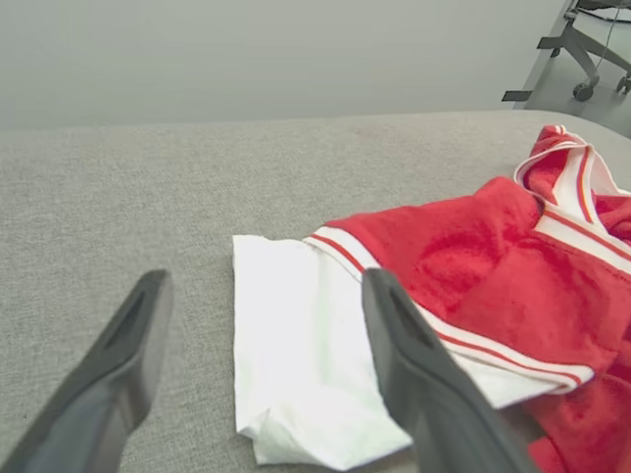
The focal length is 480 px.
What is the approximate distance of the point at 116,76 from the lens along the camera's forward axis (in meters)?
0.566

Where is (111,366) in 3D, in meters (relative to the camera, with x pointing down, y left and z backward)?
(0.021, 0.033, -0.072)

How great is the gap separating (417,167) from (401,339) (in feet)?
1.077

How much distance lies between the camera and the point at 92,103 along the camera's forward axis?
1.876ft

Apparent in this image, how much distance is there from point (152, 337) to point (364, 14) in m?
0.672

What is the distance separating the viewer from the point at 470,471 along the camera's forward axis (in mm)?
64

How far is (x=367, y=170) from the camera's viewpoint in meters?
0.375

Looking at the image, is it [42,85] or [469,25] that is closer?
[42,85]

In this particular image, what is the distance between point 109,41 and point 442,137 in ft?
1.278

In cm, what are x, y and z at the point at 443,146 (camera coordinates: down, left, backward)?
(-8.1, -11.3, -45.3)

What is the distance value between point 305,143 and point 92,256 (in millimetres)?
218

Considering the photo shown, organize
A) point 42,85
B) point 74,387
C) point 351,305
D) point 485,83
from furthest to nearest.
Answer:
point 485,83
point 42,85
point 351,305
point 74,387

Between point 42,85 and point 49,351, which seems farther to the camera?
point 42,85

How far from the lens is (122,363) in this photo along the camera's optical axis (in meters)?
0.073

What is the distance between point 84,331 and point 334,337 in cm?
11.4

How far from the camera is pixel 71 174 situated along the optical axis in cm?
29.3

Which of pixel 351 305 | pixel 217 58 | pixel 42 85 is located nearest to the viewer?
pixel 351 305

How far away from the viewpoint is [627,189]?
458 mm

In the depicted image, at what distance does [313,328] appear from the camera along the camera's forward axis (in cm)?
22.7

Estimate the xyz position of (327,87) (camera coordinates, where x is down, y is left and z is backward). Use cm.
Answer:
(-21.8, -1.6, -71.4)

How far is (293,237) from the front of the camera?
0.937 ft

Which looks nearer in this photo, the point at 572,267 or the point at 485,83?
the point at 572,267

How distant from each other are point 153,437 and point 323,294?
0.107 metres
